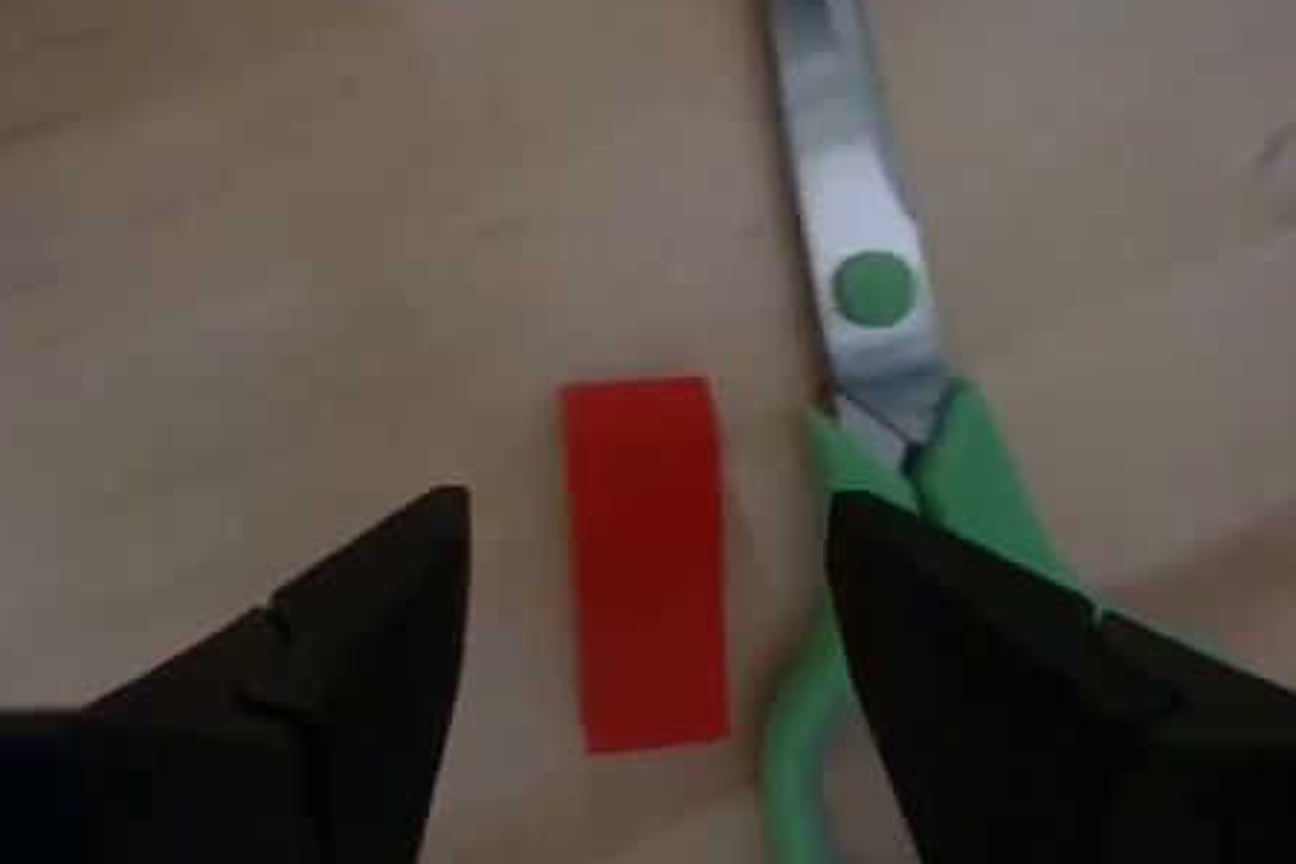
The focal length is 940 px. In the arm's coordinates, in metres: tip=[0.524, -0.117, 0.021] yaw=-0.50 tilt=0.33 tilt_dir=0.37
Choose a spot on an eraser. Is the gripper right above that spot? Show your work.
Eraser: pixel (648, 561)
Spot straight below the gripper: (624, 506)
Error right in the picture ≈ 0.003 m
Error up in the picture ≈ -0.008 m
Picture right, in the arm's axes = (cos(yaw), sin(yaw)) = (cos(-0.50), sin(-0.50)) = (0.878, -0.479)
Picture up, in the arm's axes = (-sin(yaw), cos(yaw)) = (0.479, 0.878)
Move = error right × picture right + error up × picture up = 0.003 × (0.878, -0.479) + (-0.008) × (0.479, 0.878) = (-0.001, -0.008) m
Target = tip + move = (0.524, -0.117) + (-0.001, -0.008) = (0.523, -0.125) m
Distance to move = √((-0.001)² + (-0.008)²) = 0.008 m
Lined up (within 0.02 m)? 0.008 < 0.02, so yes
